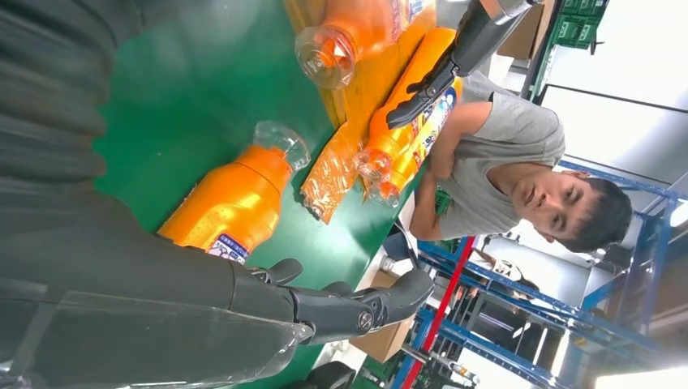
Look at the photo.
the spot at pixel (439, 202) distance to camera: 105.0 centimeters.
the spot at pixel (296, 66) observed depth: 37.6 centimeters.
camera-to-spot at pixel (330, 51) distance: 34.6 centimeters.
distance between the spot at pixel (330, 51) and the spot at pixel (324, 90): 8.8 centimeters.
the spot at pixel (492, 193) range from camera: 89.5 centimeters.
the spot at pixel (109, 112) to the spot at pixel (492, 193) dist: 85.4 centimeters.
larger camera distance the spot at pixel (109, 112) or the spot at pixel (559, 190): The spot at pixel (559, 190).
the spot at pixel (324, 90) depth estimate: 43.3 centimeters.
